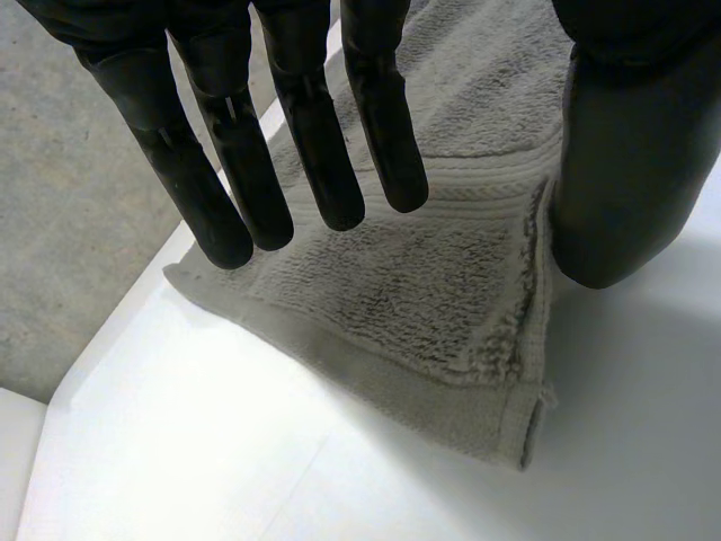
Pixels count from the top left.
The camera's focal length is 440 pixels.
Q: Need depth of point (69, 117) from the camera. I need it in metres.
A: 0.537
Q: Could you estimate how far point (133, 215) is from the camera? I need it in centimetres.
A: 59.2
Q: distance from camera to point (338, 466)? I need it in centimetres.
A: 21.7
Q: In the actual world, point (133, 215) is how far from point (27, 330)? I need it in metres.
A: 0.194
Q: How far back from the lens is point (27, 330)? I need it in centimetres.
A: 55.6
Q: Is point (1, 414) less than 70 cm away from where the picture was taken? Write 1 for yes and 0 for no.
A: 1
